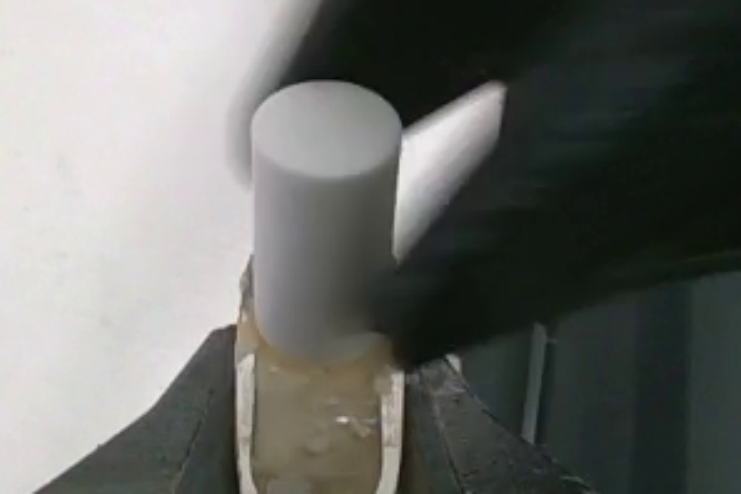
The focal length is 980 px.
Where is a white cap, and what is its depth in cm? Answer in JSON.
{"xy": [325, 138], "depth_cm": 9.9}
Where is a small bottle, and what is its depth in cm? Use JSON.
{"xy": [320, 387], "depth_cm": 11.5}
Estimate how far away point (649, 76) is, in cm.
7.5
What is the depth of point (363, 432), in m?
0.116
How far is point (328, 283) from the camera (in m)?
0.105
